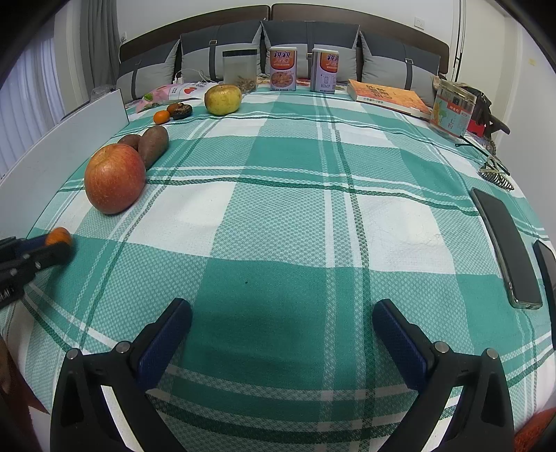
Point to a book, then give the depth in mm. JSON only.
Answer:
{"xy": [389, 95], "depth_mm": 392}

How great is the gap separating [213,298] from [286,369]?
0.180 feet

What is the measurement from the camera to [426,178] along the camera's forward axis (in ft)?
0.635

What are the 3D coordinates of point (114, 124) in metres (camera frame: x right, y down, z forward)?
(-0.364, -0.250, 0.311)

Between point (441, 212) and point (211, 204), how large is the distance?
0.681 feet

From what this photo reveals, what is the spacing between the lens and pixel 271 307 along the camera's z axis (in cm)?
11.0

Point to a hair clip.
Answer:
(495, 173)

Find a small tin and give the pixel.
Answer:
(451, 107)

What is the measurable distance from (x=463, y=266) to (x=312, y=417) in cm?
15.1

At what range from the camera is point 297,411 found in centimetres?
7.5

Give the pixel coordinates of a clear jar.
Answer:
(240, 69)

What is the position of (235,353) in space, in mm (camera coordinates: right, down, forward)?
(-22, 56, 94)

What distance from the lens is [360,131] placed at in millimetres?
264

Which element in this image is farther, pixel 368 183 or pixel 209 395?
pixel 368 183

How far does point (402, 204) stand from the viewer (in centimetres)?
16.4

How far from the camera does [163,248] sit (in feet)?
0.438

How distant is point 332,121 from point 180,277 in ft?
0.968

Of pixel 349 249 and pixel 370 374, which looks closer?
pixel 370 374

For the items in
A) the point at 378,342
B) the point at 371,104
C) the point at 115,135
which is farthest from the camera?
the point at 371,104

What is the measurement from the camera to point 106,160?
127mm

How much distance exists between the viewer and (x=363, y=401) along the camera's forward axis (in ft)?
0.248
